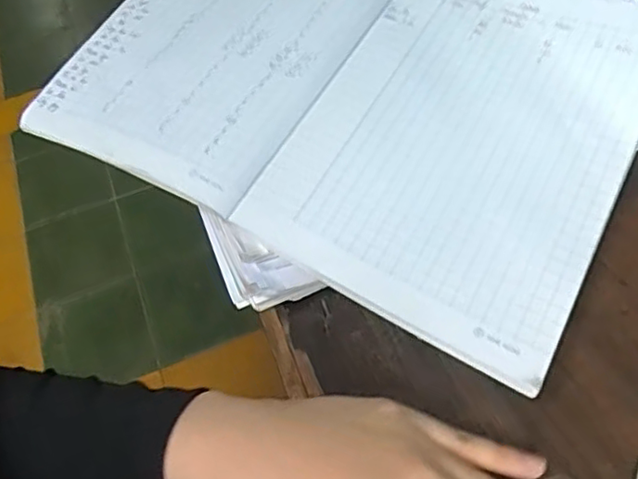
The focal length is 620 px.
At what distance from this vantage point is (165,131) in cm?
34.9

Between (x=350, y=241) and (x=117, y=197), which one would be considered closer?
(x=350, y=241)

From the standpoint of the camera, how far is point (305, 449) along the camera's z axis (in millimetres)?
276

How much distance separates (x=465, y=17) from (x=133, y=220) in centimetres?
92.2

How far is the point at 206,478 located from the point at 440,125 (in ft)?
0.73

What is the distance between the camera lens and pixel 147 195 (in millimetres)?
1162

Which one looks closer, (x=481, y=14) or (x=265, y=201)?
(x=265, y=201)

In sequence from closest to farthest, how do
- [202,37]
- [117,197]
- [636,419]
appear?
[636,419], [202,37], [117,197]

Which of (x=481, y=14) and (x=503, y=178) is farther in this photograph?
(x=481, y=14)

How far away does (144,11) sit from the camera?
0.42m

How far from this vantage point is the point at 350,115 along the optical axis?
14.26 inches

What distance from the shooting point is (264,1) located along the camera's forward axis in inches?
15.49

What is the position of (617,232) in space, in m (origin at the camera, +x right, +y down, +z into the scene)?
(0.163, -0.005, 0.356)

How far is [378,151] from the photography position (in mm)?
351

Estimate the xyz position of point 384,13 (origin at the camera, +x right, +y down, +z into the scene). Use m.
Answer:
(0.042, -0.148, 0.399)

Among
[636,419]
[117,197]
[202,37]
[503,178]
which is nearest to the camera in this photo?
[636,419]

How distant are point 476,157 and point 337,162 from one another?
78 millimetres

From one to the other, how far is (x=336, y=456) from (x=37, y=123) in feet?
0.87

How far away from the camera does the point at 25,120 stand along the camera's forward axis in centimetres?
37.4

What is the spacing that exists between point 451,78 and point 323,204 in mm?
119

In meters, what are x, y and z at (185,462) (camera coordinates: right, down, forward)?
(-0.059, 0.098, 0.280)

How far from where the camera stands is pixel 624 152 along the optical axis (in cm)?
34.7

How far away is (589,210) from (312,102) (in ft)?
0.53
